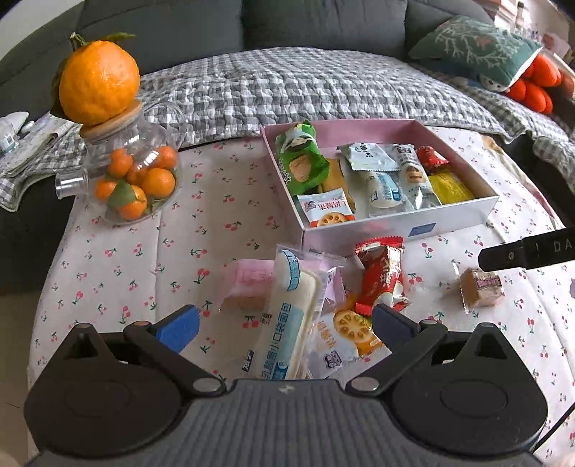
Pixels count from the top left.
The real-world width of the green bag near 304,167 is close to 0.046 metres.
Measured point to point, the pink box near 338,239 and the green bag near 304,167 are 0.092 metres apart.
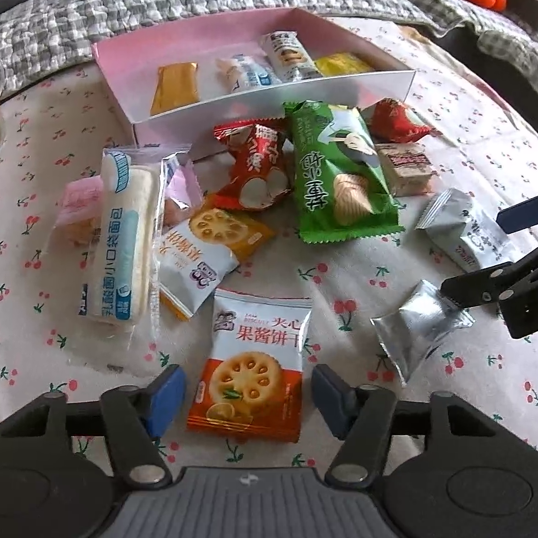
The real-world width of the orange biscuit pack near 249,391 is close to 0.043 metres.
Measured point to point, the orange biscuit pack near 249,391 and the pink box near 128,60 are 0.343 metres apart.
